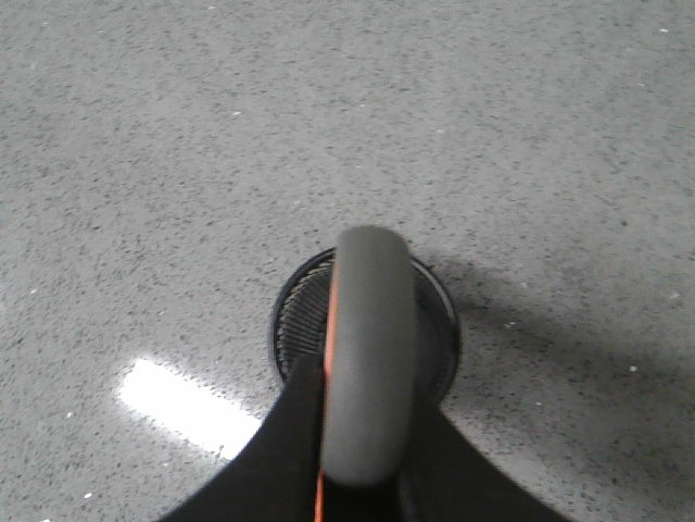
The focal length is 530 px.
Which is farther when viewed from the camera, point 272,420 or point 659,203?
point 659,203

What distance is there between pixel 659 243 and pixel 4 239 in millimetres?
444

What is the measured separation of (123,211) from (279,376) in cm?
20.5

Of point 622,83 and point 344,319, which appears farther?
point 622,83

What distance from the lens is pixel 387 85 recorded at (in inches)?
15.00

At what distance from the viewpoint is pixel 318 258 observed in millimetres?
260

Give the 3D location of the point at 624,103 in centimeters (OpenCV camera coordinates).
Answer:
(18.1, -9.6, 35.5)

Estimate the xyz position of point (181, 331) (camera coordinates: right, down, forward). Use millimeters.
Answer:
(-113, 54, 355)

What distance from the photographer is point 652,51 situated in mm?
362

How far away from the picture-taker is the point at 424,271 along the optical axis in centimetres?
24.9

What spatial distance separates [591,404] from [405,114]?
219 millimetres

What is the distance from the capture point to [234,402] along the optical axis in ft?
1.110

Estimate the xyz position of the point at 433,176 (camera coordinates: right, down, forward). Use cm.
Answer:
(5.5, -4.9, 35.9)

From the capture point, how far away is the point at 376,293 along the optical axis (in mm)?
74

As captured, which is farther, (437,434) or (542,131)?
(542,131)

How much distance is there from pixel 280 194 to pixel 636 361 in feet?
0.809

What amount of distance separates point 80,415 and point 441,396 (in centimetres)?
24.8

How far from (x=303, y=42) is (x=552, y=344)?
27.4cm

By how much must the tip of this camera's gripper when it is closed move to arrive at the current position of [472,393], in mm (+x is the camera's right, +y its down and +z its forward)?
(72, 55, 204)

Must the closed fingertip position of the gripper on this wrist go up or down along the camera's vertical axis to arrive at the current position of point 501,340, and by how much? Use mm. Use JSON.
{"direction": "down", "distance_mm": 24}

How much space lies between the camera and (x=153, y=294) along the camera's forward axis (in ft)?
1.194

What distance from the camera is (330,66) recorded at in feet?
1.283

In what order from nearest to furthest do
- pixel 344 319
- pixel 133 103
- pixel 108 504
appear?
1. pixel 344 319
2. pixel 108 504
3. pixel 133 103

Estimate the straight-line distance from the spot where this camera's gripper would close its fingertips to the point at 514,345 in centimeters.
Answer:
23.2

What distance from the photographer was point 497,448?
1.022ft

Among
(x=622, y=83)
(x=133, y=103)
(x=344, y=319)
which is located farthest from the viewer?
(x=133, y=103)

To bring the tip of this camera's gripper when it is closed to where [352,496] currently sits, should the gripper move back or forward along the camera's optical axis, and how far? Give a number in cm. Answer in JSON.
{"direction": "back", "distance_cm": 4.4}
